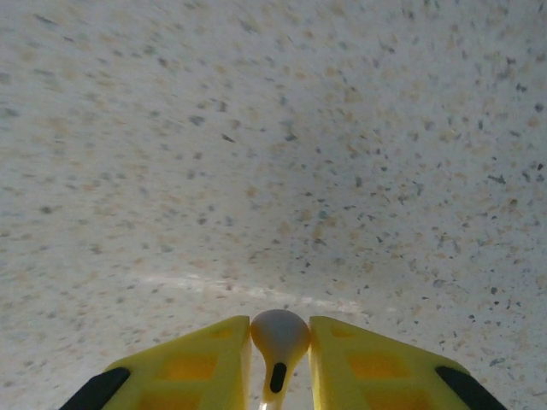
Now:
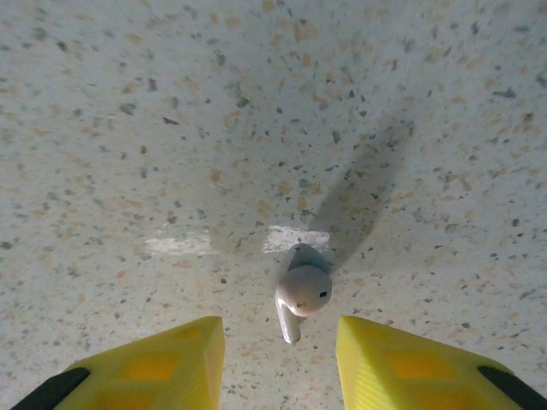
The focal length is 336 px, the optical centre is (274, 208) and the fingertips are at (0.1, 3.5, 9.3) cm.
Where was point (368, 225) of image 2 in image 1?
[369, 265]
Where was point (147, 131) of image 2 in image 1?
[206, 142]
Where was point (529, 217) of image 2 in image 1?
[505, 288]
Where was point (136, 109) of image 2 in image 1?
[203, 122]
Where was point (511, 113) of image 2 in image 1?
[500, 195]
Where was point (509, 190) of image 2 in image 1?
[492, 260]
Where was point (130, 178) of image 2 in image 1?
[178, 177]
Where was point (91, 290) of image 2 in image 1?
[105, 270]
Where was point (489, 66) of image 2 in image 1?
[487, 155]
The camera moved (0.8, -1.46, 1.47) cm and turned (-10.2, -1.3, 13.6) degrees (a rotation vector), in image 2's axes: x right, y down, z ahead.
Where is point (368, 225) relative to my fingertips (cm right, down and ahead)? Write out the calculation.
Same point in image 1: (369, 265)
Lens distortion: small
Without the rotation = (369, 265) rotated by (10.2, 1.3, -13.6) degrees = (380, 181)
Shift in y = 181 − 225 = -44 px
Pixels from centre = 181 − 208 = -27 px
Depth = (focal length × move down − pixels from centre × move ahead) ÷ shift = (336 × (-1.46) − (-27) × 1.47) ÷ (-44) = (-490.56 − (-39.69)) ÷ (-44) = -450.87 ÷ (-44) = 10.2 cm
Right of the camera = (x − centre x) × depth ÷ focal length = (368 − 274) × 10.2 ÷ 336 = 2.9 cm
Down from the camera = (y − centre y) × depth ÷ focal length = (225 − 208) × 10.2 ÷ 336 = 0.5 cm
Offset = (right, down, depth) − fingertips = (2.9, 0.5, 10.2) − (0.1, 3.5, 9.3) = (2.8, -3.0, 0.9) cm
Between the fingers? no
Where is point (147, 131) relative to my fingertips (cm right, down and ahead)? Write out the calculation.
Same point in image 1: (206, 142)
Lens distortion: small
Without the rotation = (206, 142) rotated by (10.2, 1.3, -13.6) degrees = (189, 96)
Shift in x = 189 − 147 = 42 px
Pixels from centre = 189 − 274 = -85 px
Depth = (focal length × move right − pixels from centre × move ahead) ÷ shift = (336 × 0.8 − (-85) × 1.47) ÷ 42 = (268.8 − (-124.95)) ÷ 42 = 393.75 ÷ 42 = 9.4 cm
Right of the camera = (x − centre x) × depth ÷ focal length = (147 − 274) × 9.4 ÷ 336 = -3.6 cm
Down from the camera = (y − centre y) × depth ÷ focal length = (131 − 208) × 9.4 ÷ 336 = -2.2 cm
Offset = (right, down, depth) − fingertips = (-3.6, -2.2, 9.4) − (0.1, 3.5, 9.3) = (-3.7, -5.7, 0.1) cm
Between the fingers? no
